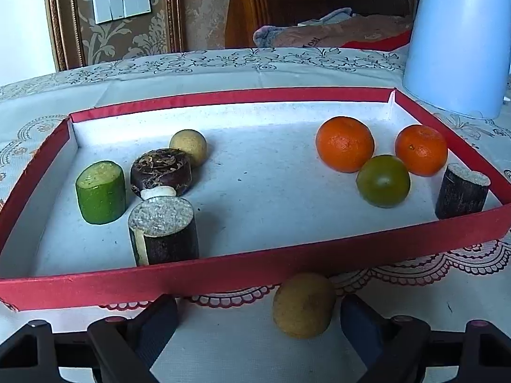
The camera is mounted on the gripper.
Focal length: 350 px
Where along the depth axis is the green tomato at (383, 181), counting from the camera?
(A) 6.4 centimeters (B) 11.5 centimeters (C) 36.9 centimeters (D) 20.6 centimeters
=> (D)
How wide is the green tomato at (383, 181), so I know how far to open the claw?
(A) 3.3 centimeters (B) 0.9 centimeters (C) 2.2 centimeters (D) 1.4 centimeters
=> (A)
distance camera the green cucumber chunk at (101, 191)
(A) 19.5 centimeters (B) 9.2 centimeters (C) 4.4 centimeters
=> (A)
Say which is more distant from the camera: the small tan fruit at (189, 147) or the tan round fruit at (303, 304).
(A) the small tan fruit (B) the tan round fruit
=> (A)
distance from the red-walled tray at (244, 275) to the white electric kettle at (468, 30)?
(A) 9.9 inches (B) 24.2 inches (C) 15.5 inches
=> (C)
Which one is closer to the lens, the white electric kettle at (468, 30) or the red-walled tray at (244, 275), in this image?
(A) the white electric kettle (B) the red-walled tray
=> (B)
